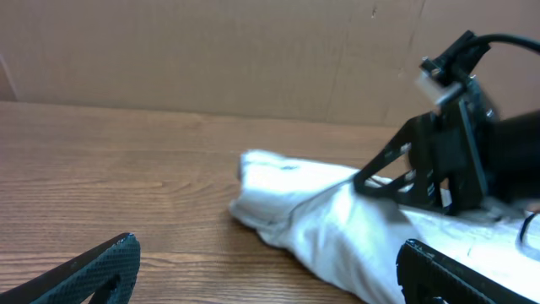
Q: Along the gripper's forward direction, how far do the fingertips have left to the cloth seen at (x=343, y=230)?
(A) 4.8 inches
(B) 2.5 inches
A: A
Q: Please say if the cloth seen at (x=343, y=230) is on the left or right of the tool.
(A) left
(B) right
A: B
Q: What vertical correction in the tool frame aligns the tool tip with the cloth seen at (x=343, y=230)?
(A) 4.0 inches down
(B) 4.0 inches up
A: A
